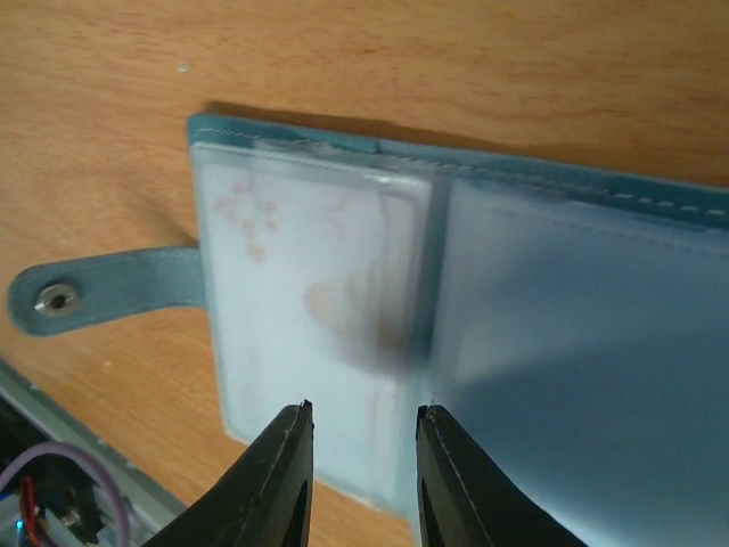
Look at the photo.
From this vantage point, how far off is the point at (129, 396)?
0.210 metres
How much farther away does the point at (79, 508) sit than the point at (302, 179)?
0.189 metres
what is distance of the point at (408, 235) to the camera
0.088 metres
